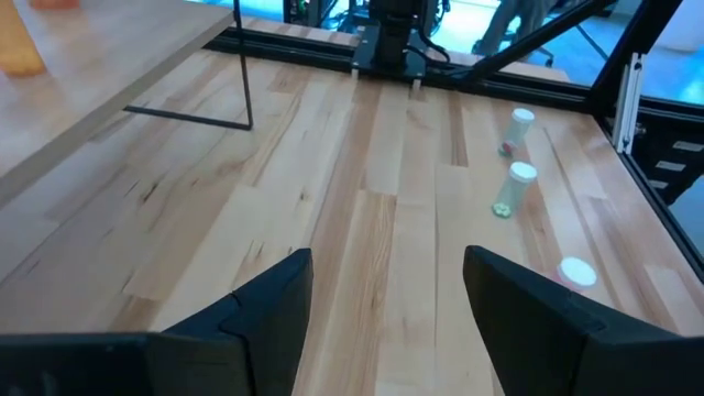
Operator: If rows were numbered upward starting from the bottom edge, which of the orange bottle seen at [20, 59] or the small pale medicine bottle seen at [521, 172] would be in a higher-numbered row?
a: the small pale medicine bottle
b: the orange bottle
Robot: b: the orange bottle
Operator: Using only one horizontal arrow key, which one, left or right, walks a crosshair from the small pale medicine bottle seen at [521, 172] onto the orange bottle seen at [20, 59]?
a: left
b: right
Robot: a: left
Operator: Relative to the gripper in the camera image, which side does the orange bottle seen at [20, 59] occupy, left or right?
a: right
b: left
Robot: b: left
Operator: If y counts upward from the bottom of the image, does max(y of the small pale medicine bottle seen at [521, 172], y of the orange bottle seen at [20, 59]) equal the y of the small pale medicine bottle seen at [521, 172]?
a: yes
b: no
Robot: b: no
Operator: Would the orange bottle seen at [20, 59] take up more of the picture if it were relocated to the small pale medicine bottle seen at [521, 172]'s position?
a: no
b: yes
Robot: a: no
